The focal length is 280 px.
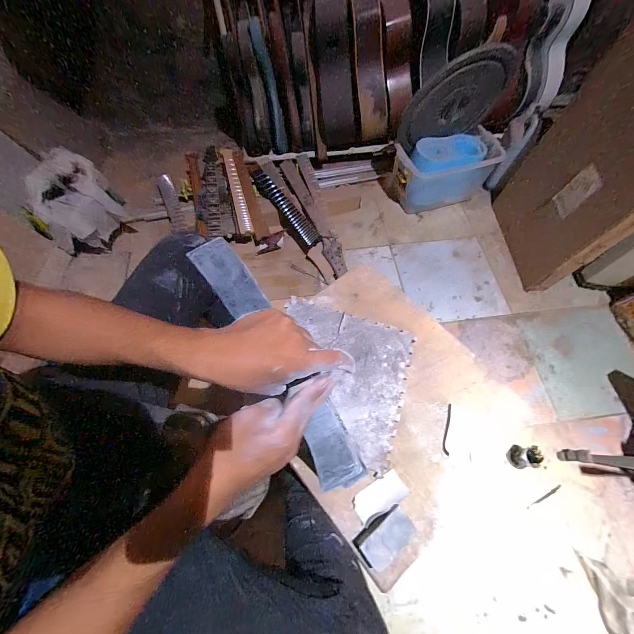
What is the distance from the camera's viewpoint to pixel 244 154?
1.291 meters

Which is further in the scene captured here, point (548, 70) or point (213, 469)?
point (548, 70)

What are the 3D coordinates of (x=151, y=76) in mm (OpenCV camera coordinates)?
(-749, -1087, 1275)

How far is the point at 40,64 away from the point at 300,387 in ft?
5.564

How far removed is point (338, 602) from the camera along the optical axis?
0.338m

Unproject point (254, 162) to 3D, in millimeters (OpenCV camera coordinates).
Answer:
(-299, -742, 1354)

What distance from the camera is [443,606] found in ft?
2.489

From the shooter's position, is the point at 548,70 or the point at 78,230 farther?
the point at 548,70

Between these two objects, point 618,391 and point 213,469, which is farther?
point 618,391

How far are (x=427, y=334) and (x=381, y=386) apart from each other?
168 mm

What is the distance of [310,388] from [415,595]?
0.871 metres

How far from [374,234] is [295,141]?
2.059 feet

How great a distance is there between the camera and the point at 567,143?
1031 millimetres

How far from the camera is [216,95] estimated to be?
4.472ft

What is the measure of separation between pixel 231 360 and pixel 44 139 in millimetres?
1345

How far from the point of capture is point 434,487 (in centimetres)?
52.5

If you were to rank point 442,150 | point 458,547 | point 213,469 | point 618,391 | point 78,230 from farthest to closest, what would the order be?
point 442,150, point 78,230, point 618,391, point 458,547, point 213,469

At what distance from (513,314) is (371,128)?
1.045m

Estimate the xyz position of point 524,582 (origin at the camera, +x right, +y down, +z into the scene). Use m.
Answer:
(0.570, 0.729, 0.775)

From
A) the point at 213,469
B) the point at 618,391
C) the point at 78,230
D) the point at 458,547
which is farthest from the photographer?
the point at 78,230

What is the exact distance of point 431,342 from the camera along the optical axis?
2.116 feet

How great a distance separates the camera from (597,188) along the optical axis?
2.858 ft

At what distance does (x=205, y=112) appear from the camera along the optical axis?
146.0 centimetres
